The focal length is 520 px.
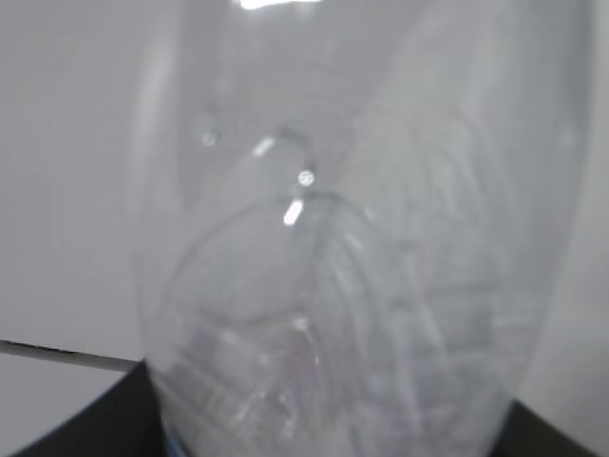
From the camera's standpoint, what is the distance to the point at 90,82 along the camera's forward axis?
32.6 centimetres

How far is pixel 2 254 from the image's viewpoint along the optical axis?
33.1cm

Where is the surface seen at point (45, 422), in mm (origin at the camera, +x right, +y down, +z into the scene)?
(-154, 115, 315)

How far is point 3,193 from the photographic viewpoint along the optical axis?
332 mm

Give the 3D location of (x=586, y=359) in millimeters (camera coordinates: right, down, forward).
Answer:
(122, 57, 229)

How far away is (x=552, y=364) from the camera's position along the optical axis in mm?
248

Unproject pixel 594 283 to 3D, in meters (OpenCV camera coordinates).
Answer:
(0.128, 0.024, 0.231)

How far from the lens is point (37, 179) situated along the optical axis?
326 millimetres

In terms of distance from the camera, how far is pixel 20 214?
12.83 inches

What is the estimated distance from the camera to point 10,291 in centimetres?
33.2

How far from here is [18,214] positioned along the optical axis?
12.84 inches

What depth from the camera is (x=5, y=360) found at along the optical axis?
320 mm
